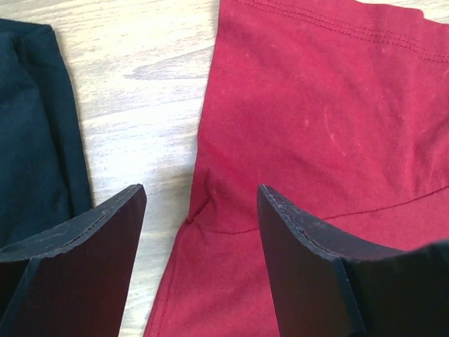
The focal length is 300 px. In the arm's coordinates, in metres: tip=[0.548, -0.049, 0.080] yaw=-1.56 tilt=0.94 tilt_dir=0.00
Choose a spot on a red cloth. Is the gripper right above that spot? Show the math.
Red cloth: pixel (329, 105)
Spot straight below the gripper: (202, 185)
Offset right in the image ≈ 0.086 m
Offset up in the image ≈ 0.053 m
Image right, in the arm's axes = (cos(yaw), sin(yaw)) = (cos(-1.56), sin(-1.56)) = (0.011, -1.000)
Image up, in the arm's axes = (-sin(yaw), cos(yaw)) = (1.000, 0.011)
Move = offset right · image right + offset up · image up = 0.086 · (0.011, -1.000) + 0.053 · (1.000, 0.011) = (0.054, -0.085) m
Goal = tip + move = (0.548, -0.049) + (0.054, -0.085) = (0.602, -0.134) m
Distance to move = √(0.054² + (-0.085)²) = 0.101 m
Lined up (within 0.02 m)? 0.101 ≥ 0.02, so no
